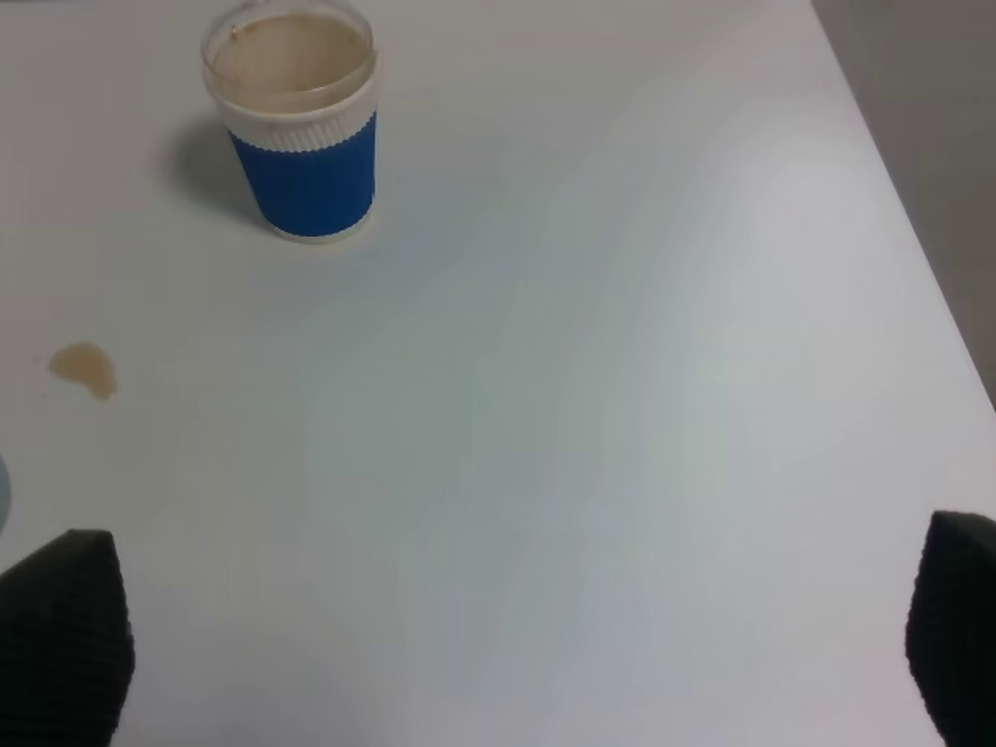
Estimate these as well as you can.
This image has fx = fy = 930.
Is the blue ribbed sleeve near (312, 187) inside 610 mm of the manipulator's finger tips?
A. Yes B. No
=> A
If we only count the gripper's forward direction, how far is the small brown spill near (83, 369) from the fingertips?
A. 503 mm B. 88 mm C. 282 mm D. 158 mm
=> C
From the jaws, how far left or right is the small brown spill near (83, 369)?
A. 182 mm to the right B. 182 mm to the left
=> B
